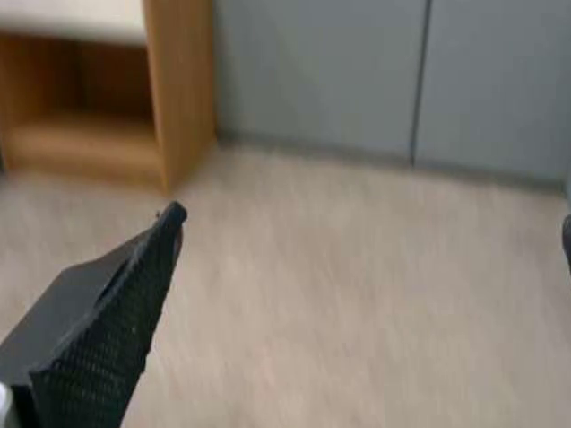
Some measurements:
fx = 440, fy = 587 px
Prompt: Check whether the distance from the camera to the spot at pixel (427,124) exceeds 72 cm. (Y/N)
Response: Y

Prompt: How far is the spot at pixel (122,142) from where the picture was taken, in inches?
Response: About 39.2 in

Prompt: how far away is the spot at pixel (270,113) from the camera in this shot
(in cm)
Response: About 114.2 cm

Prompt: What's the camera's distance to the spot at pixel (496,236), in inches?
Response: About 32.1 in

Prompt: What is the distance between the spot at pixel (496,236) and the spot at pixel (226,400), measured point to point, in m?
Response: About 0.571 m

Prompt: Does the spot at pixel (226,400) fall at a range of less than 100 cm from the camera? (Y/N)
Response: Y

